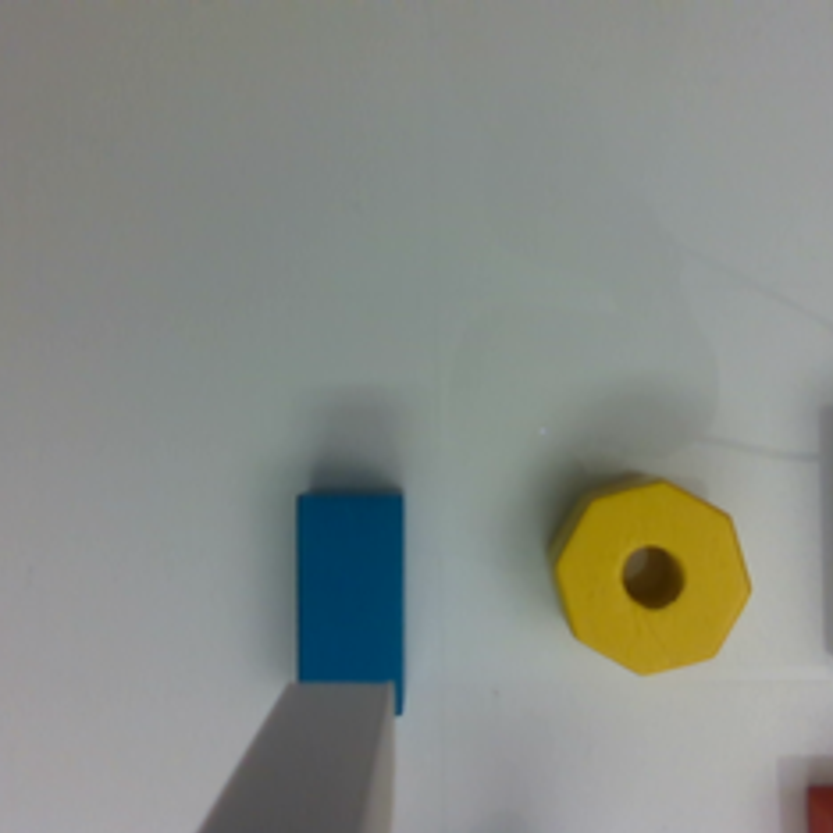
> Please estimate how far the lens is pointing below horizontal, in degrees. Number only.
87
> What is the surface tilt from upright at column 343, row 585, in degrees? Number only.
89
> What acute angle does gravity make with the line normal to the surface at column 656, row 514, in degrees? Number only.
2
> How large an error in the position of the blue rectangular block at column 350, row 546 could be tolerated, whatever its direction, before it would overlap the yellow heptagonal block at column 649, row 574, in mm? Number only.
41
